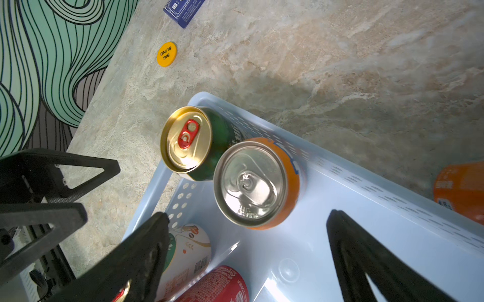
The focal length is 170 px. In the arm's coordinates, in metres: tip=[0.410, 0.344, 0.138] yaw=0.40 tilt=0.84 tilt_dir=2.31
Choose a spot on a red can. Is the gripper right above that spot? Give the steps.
Red can: at (220, 286)
Spot straight below the gripper: (281, 226)
Offset right in the picture ≈ -0.064 m
Offset up in the picture ≈ -0.057 m
Picture right, in the arm's axes = (cos(yaw), sin(yaw)) = (cos(0.40), sin(0.40)) = (0.921, 0.389)
Picture up, in the arm's axes = (-sin(yaw), cos(yaw)) = (-0.389, 0.921)
Move = offset right * picture right + offset up * picture up = -0.064 * (0.921, 0.389) + (-0.057) * (-0.389, 0.921) = (-0.037, -0.077) m
Goal = tip + move = (0.410, 0.344) + (-0.037, -0.077) = (0.373, 0.267) m
Length of the move = sqrt((-0.037)^2 + (-0.077)^2) = 0.085 m
Lined up (within 0.02 m)? 0.085 >= 0.02, so no
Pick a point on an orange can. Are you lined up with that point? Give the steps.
Orange can: at (258, 181)
Spot straight below the gripper: (281, 226)
Offset right in the picture ≈ 0.006 m (measured parallel to the ground, though from here the point appears left of the landing spot)
Offset up in the picture ≈ 0.034 m
Picture right, in the arm's axes = (cos(yaw), sin(yaw)) = (cos(0.40), sin(0.40)) = (0.921, 0.389)
Picture up, in the arm's axes = (-sin(yaw), cos(yaw)) = (-0.389, 0.921)
Move = offset right * picture right + offset up * picture up = 0.006 * (0.921, 0.389) + 0.034 * (-0.389, 0.921) = (-0.008, 0.034) m
Goal = tip + move = (0.410, 0.344) + (-0.008, 0.034) = (0.402, 0.378) m
Length of the move = sqrt((-0.008)^2 + 0.034^2) = 0.035 m
Lined up (within 0.02 m)? 0.035 >= 0.02, so no
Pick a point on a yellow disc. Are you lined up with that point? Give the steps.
Yellow disc: at (167, 52)
Spot straight below the gripper: (281, 226)
Offset right in the picture ≈ -0.219 m
Offset up in the picture ≈ 0.313 m
Picture right, in the arm's axes = (cos(yaw), sin(yaw)) = (cos(0.40), sin(0.40)) = (0.921, 0.389)
Picture up, in the arm's axes = (-sin(yaw), cos(yaw)) = (-0.389, 0.921)
Move = offset right * picture right + offset up * picture up = -0.219 * (0.921, 0.389) + 0.313 * (-0.389, 0.921) = (-0.323, 0.203) m
Goal = tip + move = (0.410, 0.344) + (-0.323, 0.203) = (0.087, 0.547) m
Length of the move = sqrt((-0.323)^2 + 0.203^2) = 0.381 m
Lined up (within 0.02 m)? 0.381 >= 0.02, so no
